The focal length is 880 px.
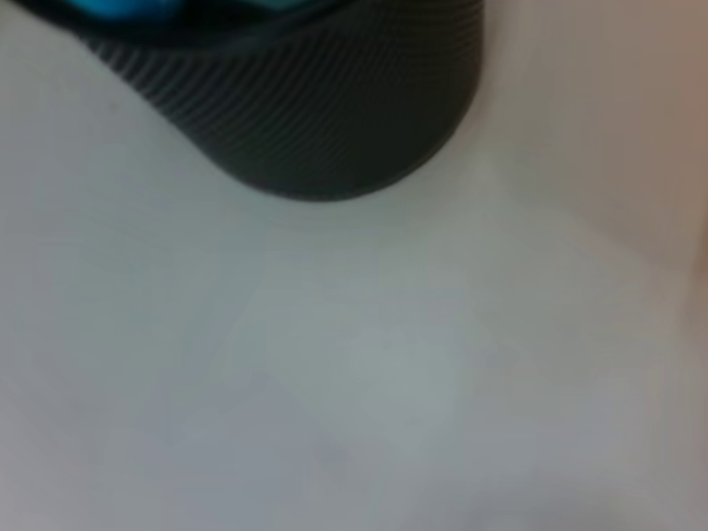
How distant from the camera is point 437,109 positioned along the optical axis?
0.622ft

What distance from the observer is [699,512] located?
19.5 cm

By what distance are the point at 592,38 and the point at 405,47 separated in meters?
0.085

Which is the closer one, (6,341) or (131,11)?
(131,11)

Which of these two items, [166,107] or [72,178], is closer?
[166,107]

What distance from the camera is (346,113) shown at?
0.160m

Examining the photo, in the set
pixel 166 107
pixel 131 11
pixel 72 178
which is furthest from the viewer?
pixel 72 178

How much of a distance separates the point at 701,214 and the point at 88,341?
0.148m

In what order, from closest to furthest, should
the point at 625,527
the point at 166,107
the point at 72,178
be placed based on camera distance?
the point at 166,107, the point at 625,527, the point at 72,178

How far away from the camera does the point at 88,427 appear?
214 millimetres

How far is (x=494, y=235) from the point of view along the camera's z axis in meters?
0.210

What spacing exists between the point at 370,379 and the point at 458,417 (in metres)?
0.022

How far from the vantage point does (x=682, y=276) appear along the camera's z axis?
0.203m

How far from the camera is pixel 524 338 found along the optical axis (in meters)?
0.205

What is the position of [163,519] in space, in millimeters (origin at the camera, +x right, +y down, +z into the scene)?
(-44, 59, 209)

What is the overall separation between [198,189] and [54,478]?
0.251 ft

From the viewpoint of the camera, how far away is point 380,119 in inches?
6.74

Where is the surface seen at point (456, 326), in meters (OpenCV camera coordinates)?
(0.024, 0.014, 0.207)

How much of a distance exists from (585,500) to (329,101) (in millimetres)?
108

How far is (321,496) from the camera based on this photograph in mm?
205

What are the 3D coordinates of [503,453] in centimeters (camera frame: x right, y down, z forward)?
(3.4, 4.3, 20.2)

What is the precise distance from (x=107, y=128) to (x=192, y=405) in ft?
0.240
